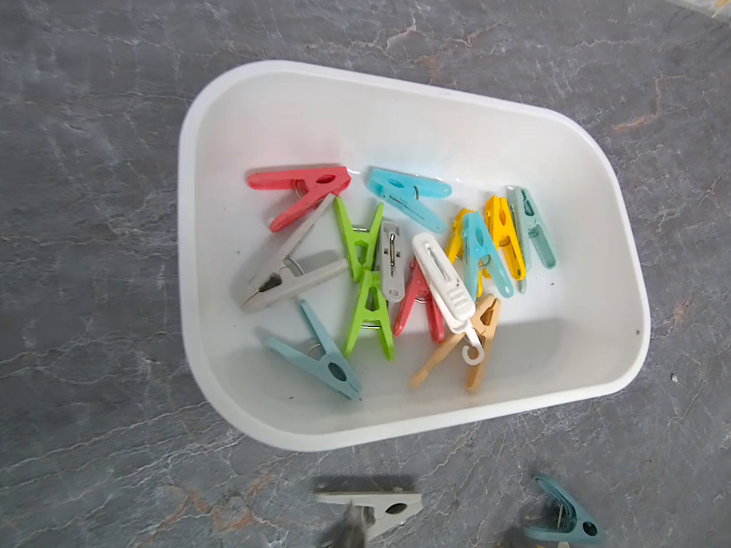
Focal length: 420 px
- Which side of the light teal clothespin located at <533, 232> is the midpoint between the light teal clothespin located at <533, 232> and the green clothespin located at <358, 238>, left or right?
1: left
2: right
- 1
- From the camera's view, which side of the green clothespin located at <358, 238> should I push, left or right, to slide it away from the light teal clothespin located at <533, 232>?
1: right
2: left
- 1
